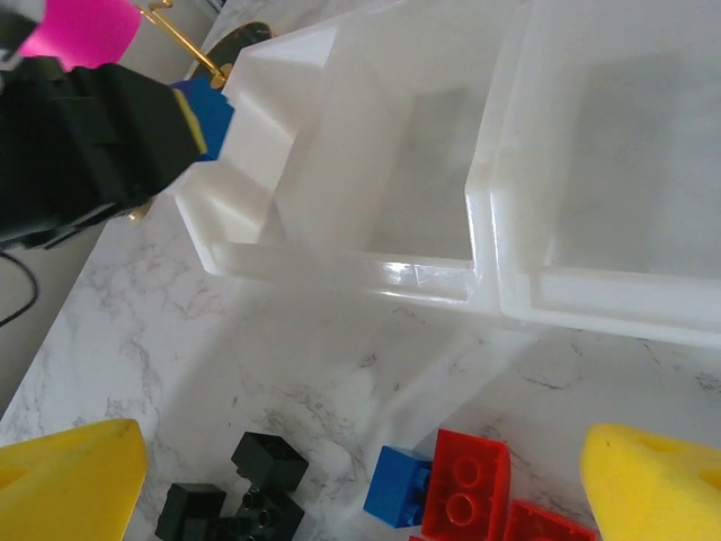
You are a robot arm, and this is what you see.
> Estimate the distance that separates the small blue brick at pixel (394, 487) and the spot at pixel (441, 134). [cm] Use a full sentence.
The distance separating the small blue brick at pixel (394, 487) and the spot at pixel (441, 134) is roughly 22.8cm.
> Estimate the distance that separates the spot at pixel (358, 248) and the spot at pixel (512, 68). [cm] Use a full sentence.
The distance separating the spot at pixel (358, 248) and the spot at pixel (512, 68) is roughly 14.2cm.
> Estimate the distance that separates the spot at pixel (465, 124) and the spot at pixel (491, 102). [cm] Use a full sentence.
The distance separating the spot at pixel (465, 124) and the spot at pixel (491, 102) is roughly 10.9cm.
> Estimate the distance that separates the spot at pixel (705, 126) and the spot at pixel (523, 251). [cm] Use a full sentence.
The distance separating the spot at pixel (705, 126) and the spot at pixel (523, 251) is roughly 12.3cm.
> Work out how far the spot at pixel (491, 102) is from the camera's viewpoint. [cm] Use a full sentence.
The spot at pixel (491, 102) has a depth from the camera of 19.8cm.
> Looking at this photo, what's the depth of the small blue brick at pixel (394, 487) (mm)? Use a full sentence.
Seen from the camera, the small blue brick at pixel (394, 487) lies at a depth of 206mm.
